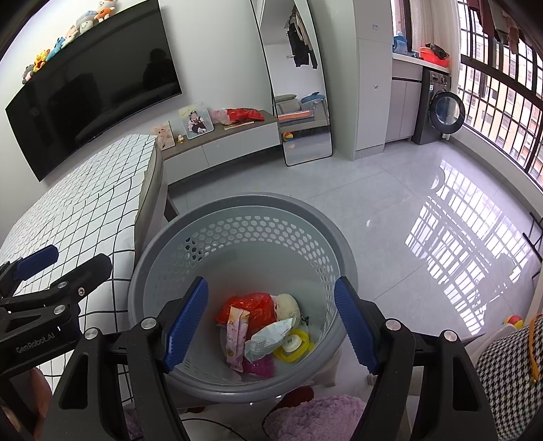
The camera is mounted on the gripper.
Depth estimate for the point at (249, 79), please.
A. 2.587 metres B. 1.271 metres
B
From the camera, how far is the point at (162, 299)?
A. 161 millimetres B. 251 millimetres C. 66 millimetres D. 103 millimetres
B
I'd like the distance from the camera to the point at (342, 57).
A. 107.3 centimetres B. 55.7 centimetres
A
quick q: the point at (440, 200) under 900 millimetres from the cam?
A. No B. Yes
A
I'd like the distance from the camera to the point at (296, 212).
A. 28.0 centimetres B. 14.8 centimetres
A
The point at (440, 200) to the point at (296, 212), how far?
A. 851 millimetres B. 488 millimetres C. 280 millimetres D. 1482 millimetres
D
